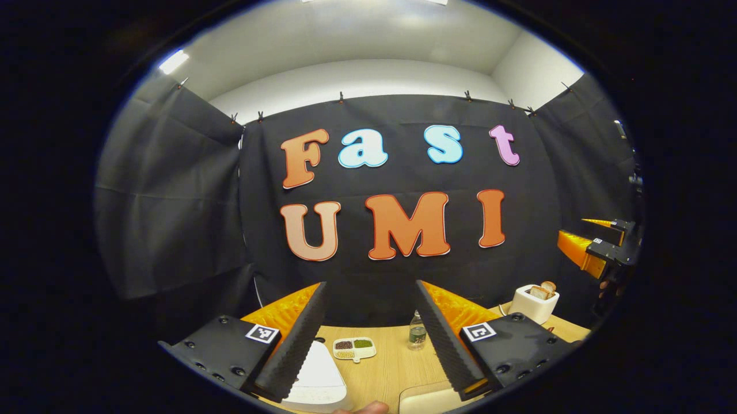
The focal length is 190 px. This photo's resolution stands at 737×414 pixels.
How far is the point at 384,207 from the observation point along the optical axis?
0.778 m

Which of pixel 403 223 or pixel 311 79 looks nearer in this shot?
pixel 403 223

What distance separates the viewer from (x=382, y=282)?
76.0cm

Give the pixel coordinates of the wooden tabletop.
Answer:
[391, 367]

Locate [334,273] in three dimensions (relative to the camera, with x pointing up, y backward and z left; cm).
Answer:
(-34.8, -80.6, 15.6)

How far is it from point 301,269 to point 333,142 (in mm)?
759

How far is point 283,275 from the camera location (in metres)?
0.901

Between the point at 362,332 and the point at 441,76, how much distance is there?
6.716ft

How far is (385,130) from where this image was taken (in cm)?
84.0

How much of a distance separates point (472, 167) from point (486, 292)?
650 mm

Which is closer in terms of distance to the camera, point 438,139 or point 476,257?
point 476,257

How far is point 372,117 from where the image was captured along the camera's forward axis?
864mm

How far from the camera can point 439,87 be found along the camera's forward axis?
1015mm

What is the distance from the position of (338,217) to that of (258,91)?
145.8 cm

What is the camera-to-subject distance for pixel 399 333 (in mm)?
611

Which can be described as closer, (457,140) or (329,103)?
(457,140)

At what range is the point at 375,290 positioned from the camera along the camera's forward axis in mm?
763

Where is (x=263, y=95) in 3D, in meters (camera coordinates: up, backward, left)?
(1.046, -1.037, 0.850)
